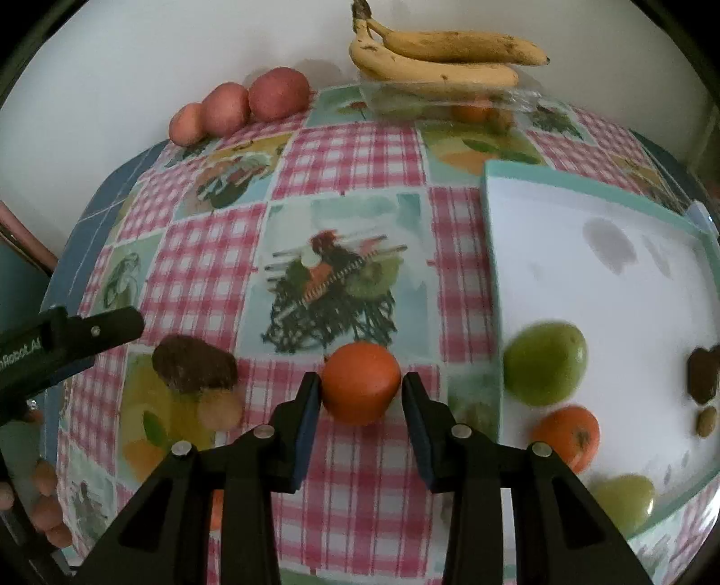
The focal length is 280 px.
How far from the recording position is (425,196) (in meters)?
0.178

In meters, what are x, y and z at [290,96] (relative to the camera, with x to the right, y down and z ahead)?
(-0.080, -0.250, 0.248)

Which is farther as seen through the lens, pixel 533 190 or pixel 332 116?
pixel 332 116

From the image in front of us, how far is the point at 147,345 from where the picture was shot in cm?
17.4

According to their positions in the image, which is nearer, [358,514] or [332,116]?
[358,514]

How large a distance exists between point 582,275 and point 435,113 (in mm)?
199

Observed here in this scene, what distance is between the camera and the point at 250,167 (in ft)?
0.757

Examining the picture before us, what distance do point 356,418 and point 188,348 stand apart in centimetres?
10.2

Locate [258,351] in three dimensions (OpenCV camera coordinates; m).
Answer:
(-0.060, 0.025, 0.157)

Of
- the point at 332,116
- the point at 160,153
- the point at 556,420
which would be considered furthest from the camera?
the point at 160,153

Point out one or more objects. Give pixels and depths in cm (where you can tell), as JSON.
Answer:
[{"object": "checked tablecloth", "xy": [360, 180], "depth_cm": 19.3}, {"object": "orange", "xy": [361, 383], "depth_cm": 10.1}, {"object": "white tray", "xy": [491, 216]}]

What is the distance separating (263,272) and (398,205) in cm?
10.3

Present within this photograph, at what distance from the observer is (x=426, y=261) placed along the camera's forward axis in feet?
0.532

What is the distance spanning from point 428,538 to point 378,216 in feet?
0.645

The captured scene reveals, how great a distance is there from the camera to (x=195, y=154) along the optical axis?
28.5 cm

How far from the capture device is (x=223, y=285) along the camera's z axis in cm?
18.1

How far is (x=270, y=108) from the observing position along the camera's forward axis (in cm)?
25.4

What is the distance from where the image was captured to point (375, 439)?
0.420 ft
